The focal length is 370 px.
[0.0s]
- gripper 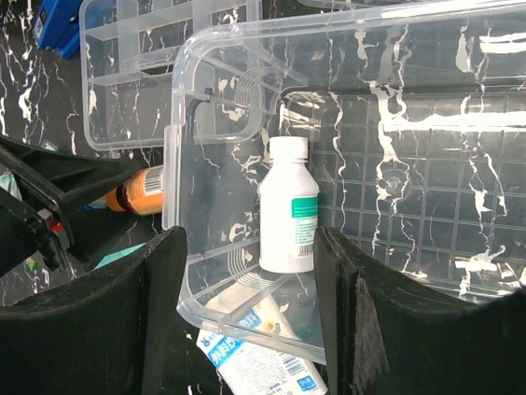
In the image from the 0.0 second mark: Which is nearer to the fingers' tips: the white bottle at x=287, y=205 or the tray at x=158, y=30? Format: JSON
{"result": "white bottle"}
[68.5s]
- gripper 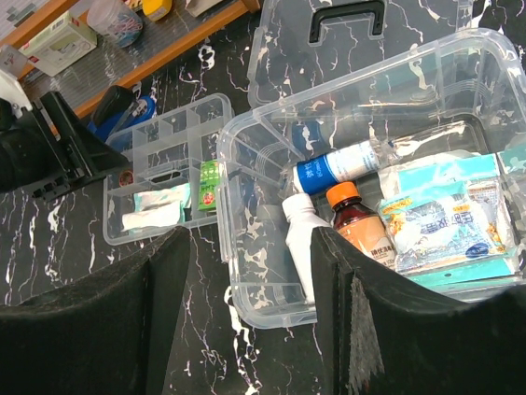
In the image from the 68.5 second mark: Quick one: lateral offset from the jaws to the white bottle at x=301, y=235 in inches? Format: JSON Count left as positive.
{"left_in": -1.6}
